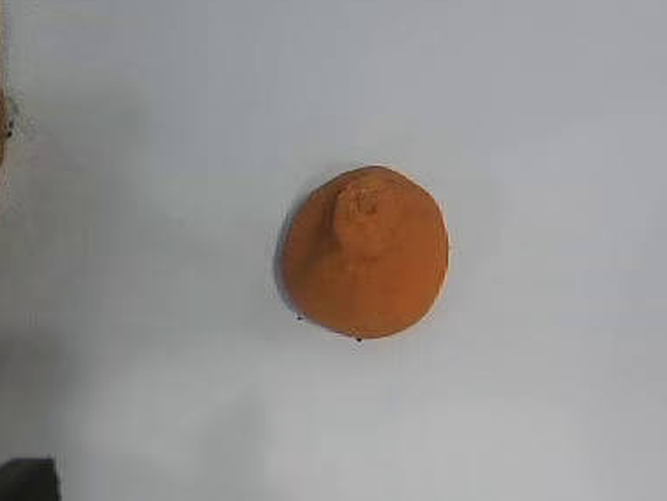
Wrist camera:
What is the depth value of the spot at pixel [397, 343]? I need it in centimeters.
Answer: 40.3 centimeters.
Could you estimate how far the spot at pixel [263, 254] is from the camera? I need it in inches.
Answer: 16.6 inches.
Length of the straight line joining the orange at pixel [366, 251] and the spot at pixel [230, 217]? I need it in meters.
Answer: 0.085 meters.
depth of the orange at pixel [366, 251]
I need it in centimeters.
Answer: 37.1 centimeters.
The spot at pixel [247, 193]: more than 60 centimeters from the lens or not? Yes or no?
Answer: No.
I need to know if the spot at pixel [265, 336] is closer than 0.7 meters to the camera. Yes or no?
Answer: Yes.
